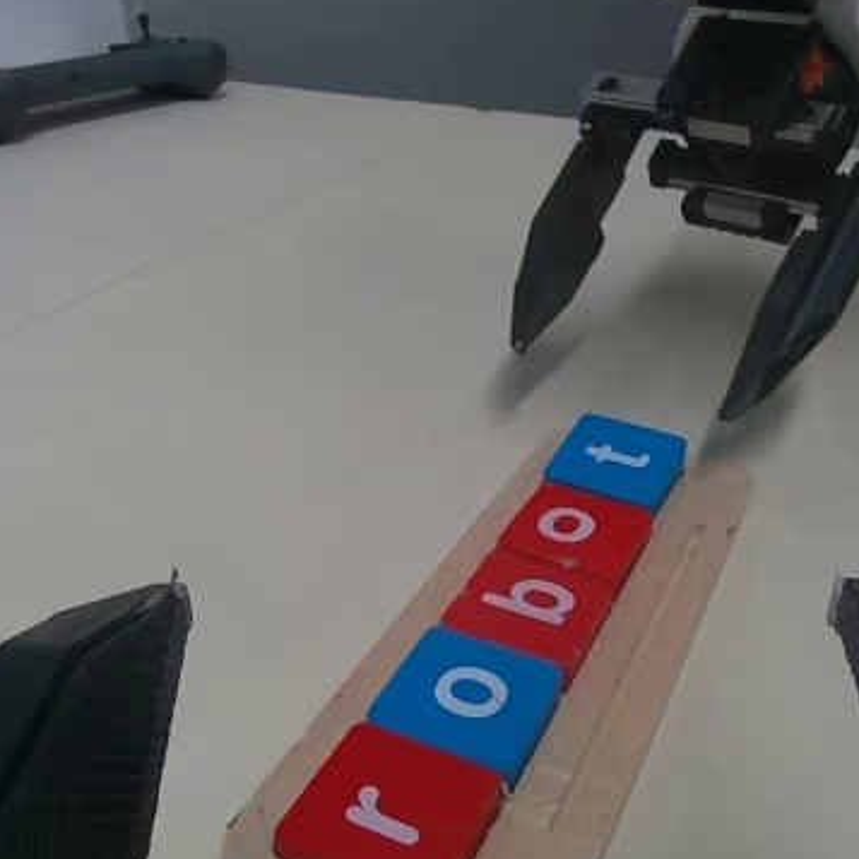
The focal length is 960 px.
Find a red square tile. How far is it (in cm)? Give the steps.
Location: (393, 819)
Edges: (313, 780), (473, 857)
Size in pixels = sqrt((473 - 313)**2 + (857 - 780)**2) = 178 px
True size ~ 3.2 cm
Depth = focal length * true size / size in pixels = 960 * 3.2 / 178 = 17.3 cm
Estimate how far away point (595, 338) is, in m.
0.348
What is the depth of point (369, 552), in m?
0.245
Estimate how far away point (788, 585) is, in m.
0.236
